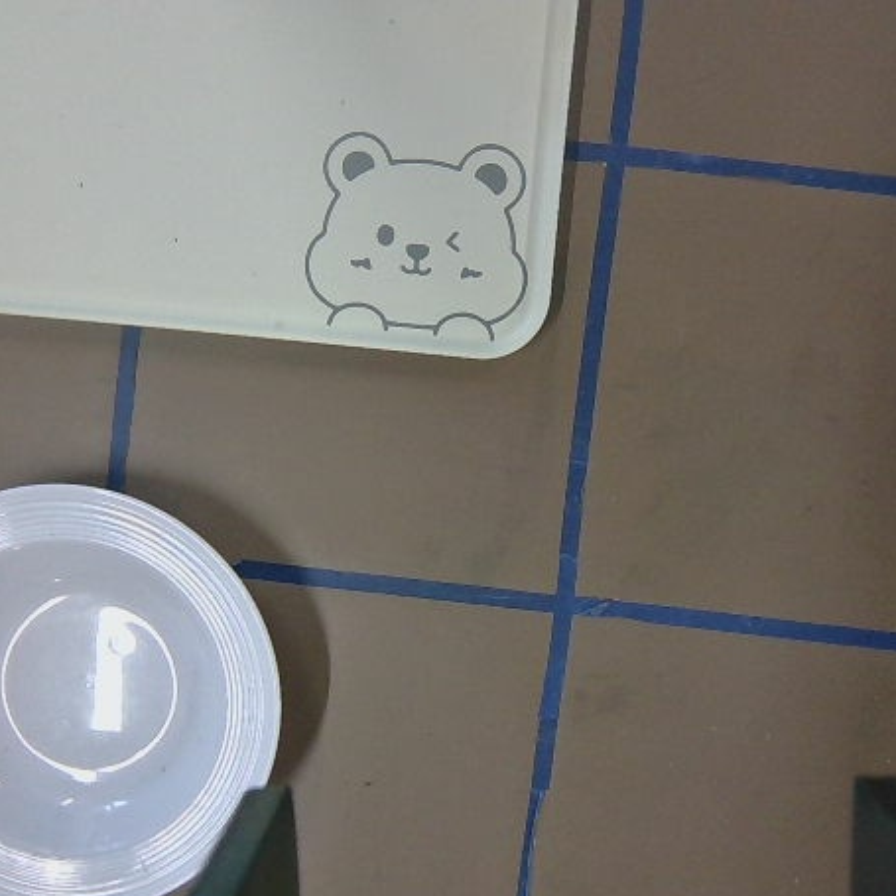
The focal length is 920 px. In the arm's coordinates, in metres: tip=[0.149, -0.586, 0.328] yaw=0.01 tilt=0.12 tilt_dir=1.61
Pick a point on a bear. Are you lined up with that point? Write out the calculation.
Bear: pixel (414, 247)
Going straight down, the gripper lands at: (528, 586)
Offset right in the picture ≈ -0.056 m
Offset up in the picture ≈ 0.182 m
Picture right, in the arm's axes = (cos(yaw), sin(yaw)) = (cos(0.01), sin(0.01)) = (1.000, 0.010)
Picture up, in the arm's axes = (-sin(yaw), cos(yaw)) = (-0.010, 1.000)
Move = offset right × picture right + offset up × picture up = -0.056 × (1.000, 0.010) + 0.182 × (-0.010, 1.000) = (-0.058, 0.181) m
Target = tip + move = (0.149, -0.586) + (-0.058, 0.181) = (0.091, -0.405) m
Distance to move = √((-0.058)² + 0.181²) = 0.190 m
Lined up (within 0.02 m)? 0.190 ≥ 0.02, so no
